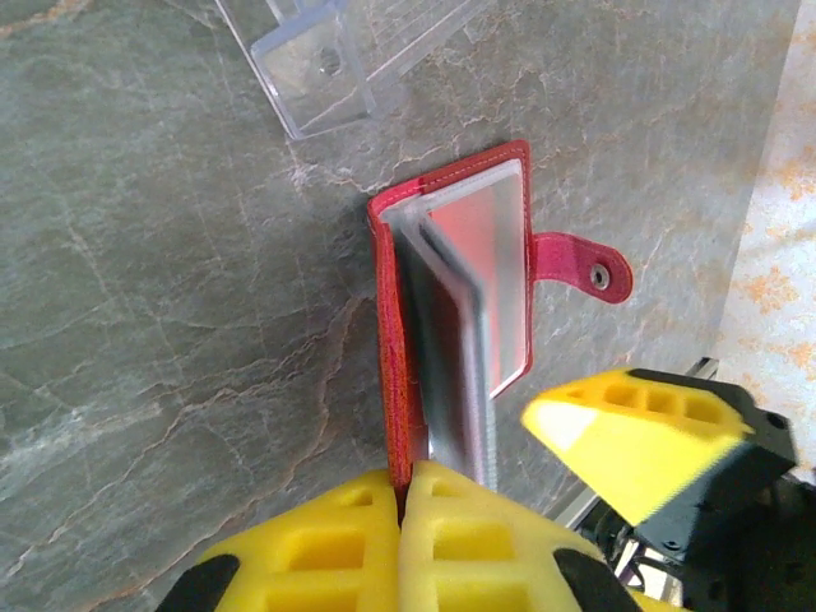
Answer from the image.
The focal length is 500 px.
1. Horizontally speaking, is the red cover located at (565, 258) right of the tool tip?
yep
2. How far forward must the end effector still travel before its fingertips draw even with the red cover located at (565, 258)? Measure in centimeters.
~12 cm
